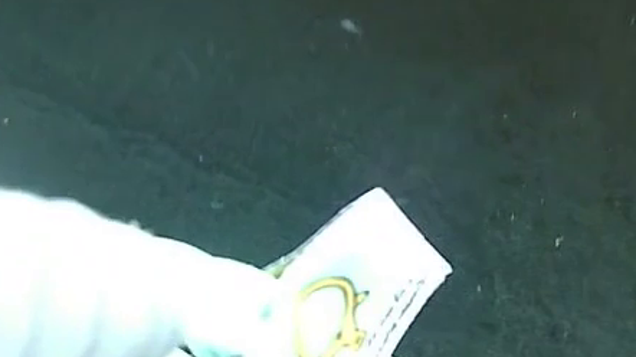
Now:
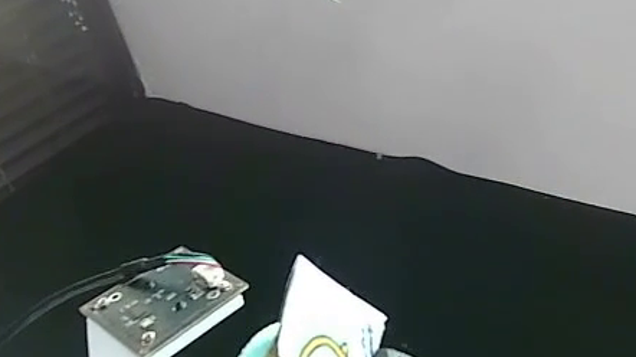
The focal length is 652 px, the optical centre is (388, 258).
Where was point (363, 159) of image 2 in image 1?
out of view
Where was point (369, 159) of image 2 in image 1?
out of view
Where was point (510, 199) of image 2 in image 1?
out of view
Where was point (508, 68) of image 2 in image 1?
out of view
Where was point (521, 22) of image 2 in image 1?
out of view
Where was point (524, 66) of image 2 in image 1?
out of view
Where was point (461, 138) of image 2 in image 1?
out of view
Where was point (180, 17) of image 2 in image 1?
out of view
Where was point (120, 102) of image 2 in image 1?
out of view
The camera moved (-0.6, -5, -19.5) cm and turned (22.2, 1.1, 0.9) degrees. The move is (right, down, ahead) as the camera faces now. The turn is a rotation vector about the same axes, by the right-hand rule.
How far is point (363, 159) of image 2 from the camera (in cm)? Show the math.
Match in image 1: out of view, so can't triangulate
Depth by eye ≈ 74.9 cm
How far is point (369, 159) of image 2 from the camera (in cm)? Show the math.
Match in image 1: out of view, so can't triangulate
Depth by eye ≈ 74.8 cm
